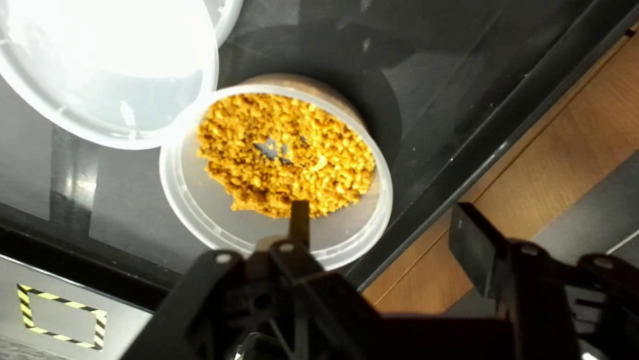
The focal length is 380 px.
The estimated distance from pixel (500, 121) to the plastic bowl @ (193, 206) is 17.8 cm.
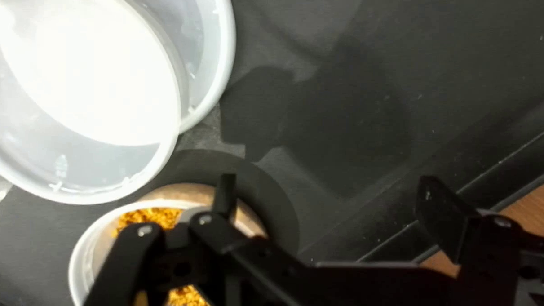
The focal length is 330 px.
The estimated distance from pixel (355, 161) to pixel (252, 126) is 6.4 cm.
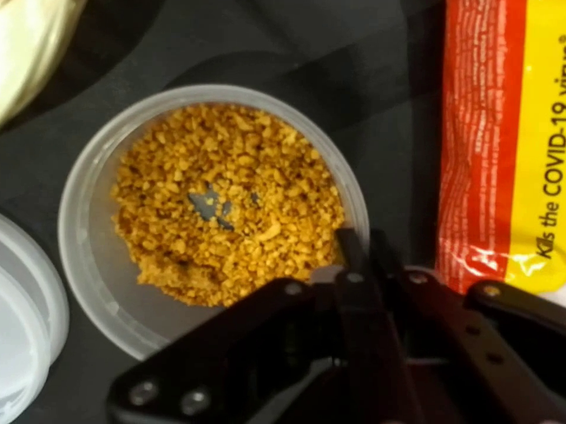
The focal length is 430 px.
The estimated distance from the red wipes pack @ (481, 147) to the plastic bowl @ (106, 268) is 15.5 cm.
